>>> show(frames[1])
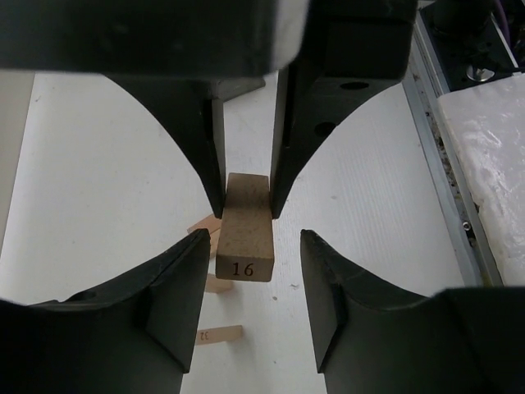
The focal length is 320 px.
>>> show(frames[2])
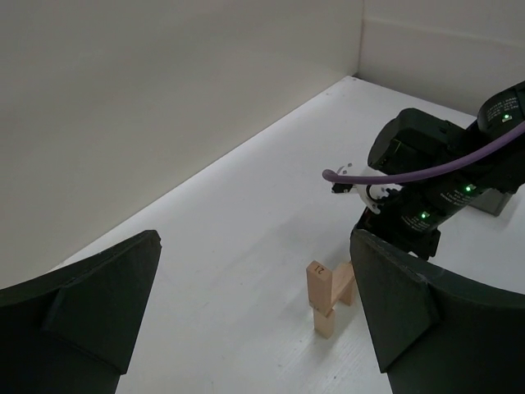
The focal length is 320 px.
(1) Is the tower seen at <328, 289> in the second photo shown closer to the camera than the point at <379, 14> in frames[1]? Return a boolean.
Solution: false
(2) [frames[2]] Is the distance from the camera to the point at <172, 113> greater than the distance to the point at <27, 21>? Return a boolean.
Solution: true
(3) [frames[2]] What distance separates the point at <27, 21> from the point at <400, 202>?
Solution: approx. 51.0 centimetres
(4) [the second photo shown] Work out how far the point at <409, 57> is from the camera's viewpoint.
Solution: approx. 80.3 centimetres
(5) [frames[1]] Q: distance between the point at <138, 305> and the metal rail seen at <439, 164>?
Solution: approx. 39.6 centimetres
